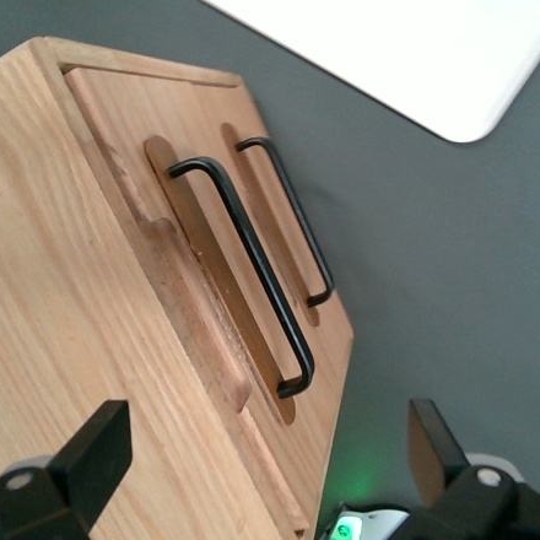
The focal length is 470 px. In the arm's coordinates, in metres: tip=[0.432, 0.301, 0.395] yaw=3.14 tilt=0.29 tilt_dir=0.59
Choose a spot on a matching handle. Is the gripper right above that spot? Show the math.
Matching handle: at (300, 212)
Spot straight below the gripper: (373, 190)
Offset right in the picture ≈ -0.060 m
Offset up in the picture ≈ -0.002 m
Picture right, in the arm's axes = (cos(yaw), sin(yaw)) = (cos(3.14), sin(3.14)) = (-1.000, 0.002)
Picture up, in the arm's axes = (-sin(yaw), cos(yaw)) = (-0.002, -1.000)
Move = offset right × picture right + offset up × picture up = -0.060 × (-1.000, 0.002) + (-0.002) × (-0.002, -1.000) = (0.060, 0.002) m
Target = tip + move = (0.432, 0.301) + (0.060, 0.002) = (0.492, 0.303) m
Length of the move = √(0.060² + 0.002²) = 0.060 m
Lined up (within 0.02 m)? 0.060 ≥ 0.02, so no
